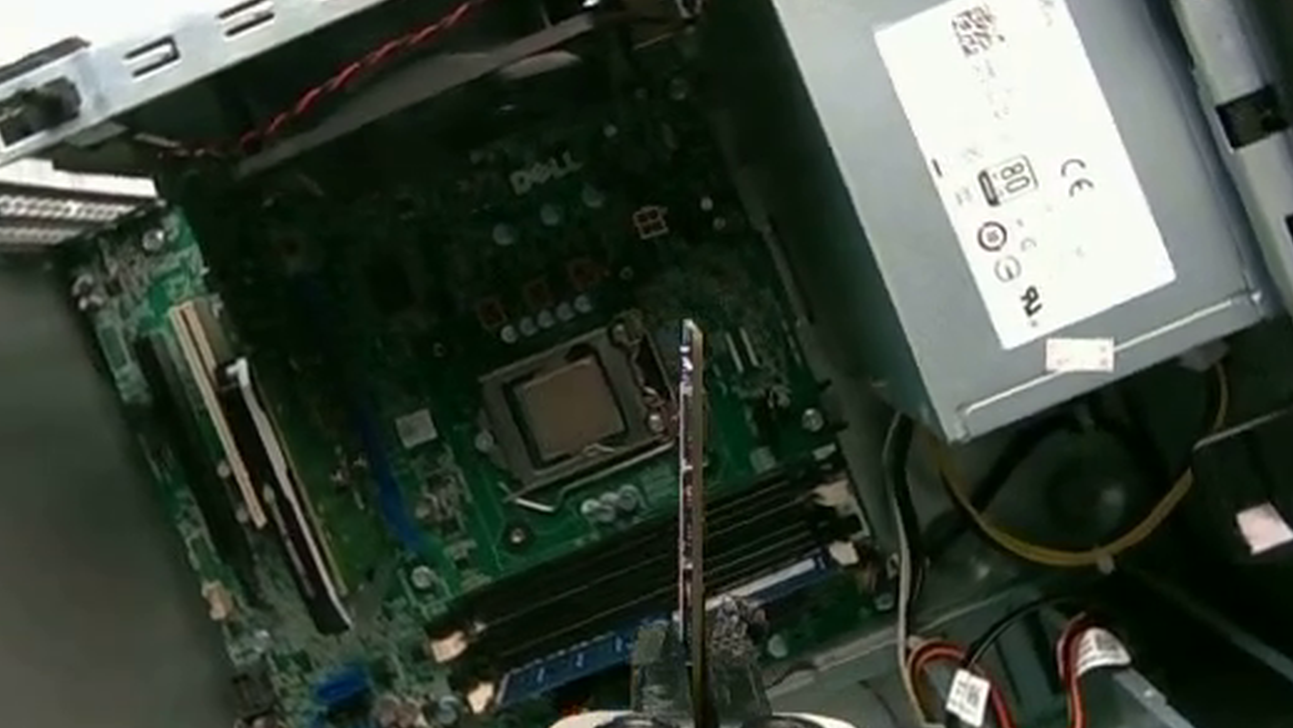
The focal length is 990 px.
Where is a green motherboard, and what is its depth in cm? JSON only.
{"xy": [424, 317], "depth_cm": 36.8}
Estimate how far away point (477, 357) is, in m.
0.367
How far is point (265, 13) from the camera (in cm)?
21.0
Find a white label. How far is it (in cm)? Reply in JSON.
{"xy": [990, 68], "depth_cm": 22.2}
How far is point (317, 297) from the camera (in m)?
0.367
